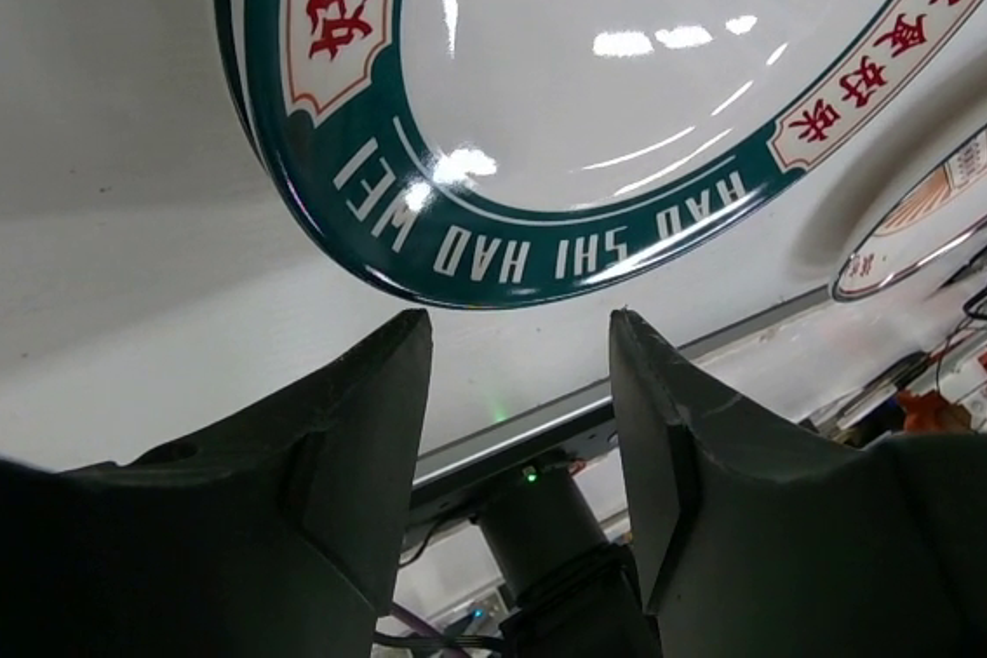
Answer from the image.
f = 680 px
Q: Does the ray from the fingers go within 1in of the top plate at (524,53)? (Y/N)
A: N
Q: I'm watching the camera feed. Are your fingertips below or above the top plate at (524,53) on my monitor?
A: below
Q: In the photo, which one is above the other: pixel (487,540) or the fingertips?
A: the fingertips
